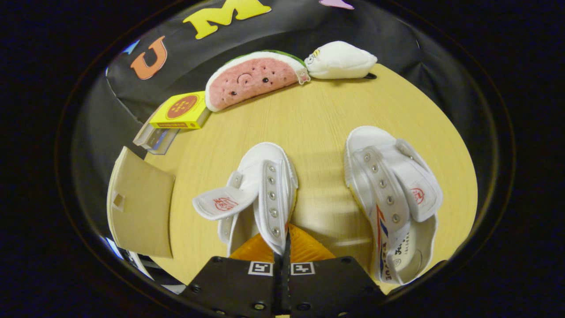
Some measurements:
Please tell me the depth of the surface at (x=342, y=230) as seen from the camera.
13.7 centimetres
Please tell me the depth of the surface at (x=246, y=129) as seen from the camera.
30.2 centimetres
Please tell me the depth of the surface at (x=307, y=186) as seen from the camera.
18.5 centimetres
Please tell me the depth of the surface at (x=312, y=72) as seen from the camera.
30.6 centimetres
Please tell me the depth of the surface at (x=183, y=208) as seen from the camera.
22.9 centimetres
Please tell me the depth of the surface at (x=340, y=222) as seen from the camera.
14.3 centimetres
